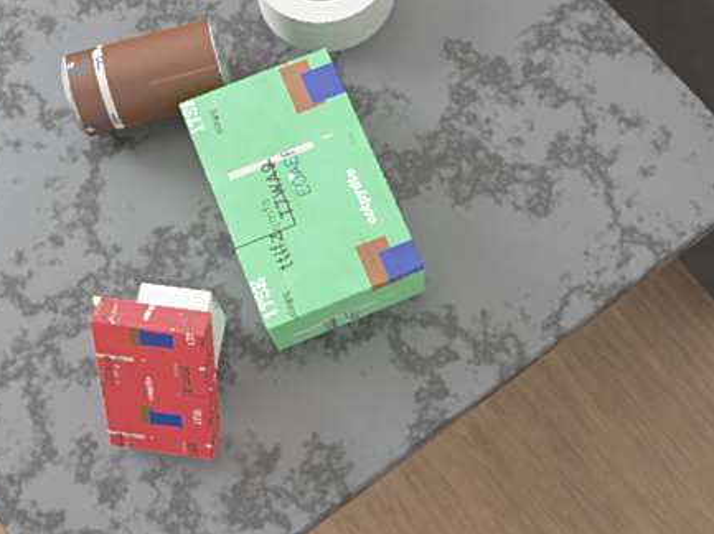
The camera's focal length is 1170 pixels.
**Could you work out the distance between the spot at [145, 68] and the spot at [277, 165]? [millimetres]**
130

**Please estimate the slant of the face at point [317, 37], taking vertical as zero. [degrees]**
0

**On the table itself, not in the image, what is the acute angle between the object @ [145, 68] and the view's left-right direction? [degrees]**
15

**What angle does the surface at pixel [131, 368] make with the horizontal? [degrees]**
59

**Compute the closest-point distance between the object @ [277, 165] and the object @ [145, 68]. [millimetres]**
6

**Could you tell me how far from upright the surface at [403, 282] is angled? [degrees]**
1

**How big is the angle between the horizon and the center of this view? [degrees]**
72

